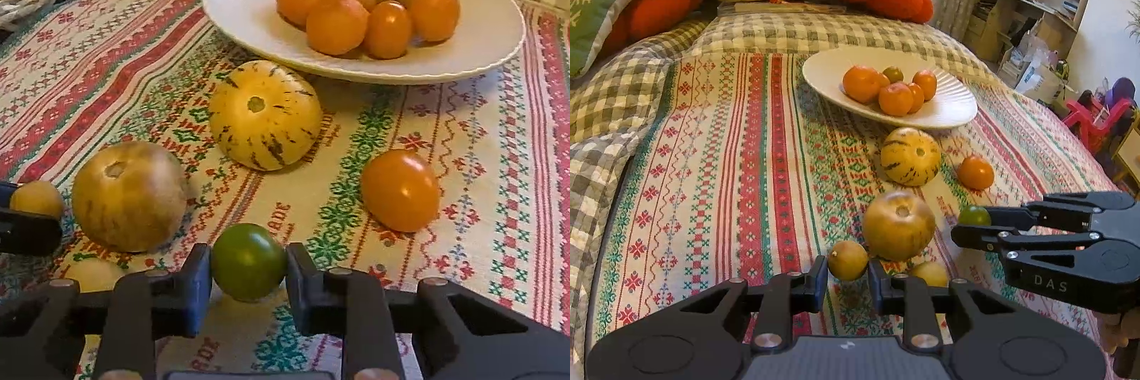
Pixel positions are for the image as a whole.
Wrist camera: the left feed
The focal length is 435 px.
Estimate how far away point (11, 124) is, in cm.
26.1
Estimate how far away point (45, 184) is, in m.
0.182
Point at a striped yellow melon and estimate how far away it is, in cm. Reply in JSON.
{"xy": [266, 114], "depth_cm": 19.1}
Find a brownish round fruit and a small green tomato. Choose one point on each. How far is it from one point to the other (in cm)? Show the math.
Brownish round fruit: pixel (130, 196), depth ≈ 16.5 cm
Small green tomato: pixel (248, 261), depth ≈ 13.8 cm
Offset across the image ≈ 5.0 cm
Depth offset = 16.5 − 13.8 = 2.7 cm
Distance = √(offset across the image² + depth offset²) = √(5.0² + 2.7²) = 5.7 cm
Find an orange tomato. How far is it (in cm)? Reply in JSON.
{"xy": [400, 190], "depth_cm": 16.9}
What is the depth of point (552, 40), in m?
0.277
